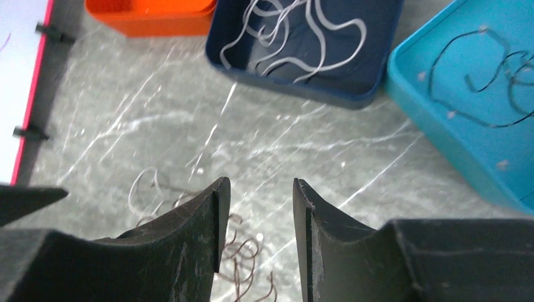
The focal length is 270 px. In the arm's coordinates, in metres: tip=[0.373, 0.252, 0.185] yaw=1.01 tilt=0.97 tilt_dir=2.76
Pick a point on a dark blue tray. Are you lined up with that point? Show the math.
Dark blue tray: at (356, 75)
Going straight down, the gripper lands at: (306, 176)
Gap right in the image ≈ 0.058 m
Gap up in the image ≈ 0.112 m
Image right, in the arm's axes = (cos(yaw), sin(yaw)) = (cos(1.01), sin(1.01)) = (0.532, 0.847)
Image up, in the arm's axes = (-sin(yaw), cos(yaw)) = (-0.847, 0.532)
Move = gap right × image right + gap up × image up = 0.058 × (0.532, 0.847) + 0.112 × (-0.847, 0.532) = (-0.064, 0.109) m
Goal = tip + move = (0.373, 0.252) + (-0.064, 0.109) = (0.309, 0.361) m
Distance to move = √((-0.064)² + 0.109²) = 0.126 m
Lined up (within 0.02 m)? 0.126 ≥ 0.02, so no
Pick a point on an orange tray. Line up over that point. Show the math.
Orange tray: at (142, 18)
Going straight down, the gripper lands at: (306, 176)
Gap right in the image ≈ -0.187 m
Gap up in the image ≈ 0.188 m
Image right, in the arm's axes = (cos(yaw), sin(yaw)) = (cos(1.01), sin(1.01)) = (0.532, 0.847)
Image up, in the arm's axes = (-sin(yaw), cos(yaw)) = (-0.847, 0.532)
Move = gap right × image right + gap up × image up = -0.187 × (0.532, 0.847) + 0.188 × (-0.847, 0.532) = (-0.259, -0.058) m
Goal = tip + move = (0.373, 0.252) + (-0.259, -0.058) = (0.114, 0.194) m
Distance to move = √((-0.259)² + (-0.058)²) = 0.265 m
Lined up before moving (within 0.02 m)? 0.265 ≥ 0.02, so no
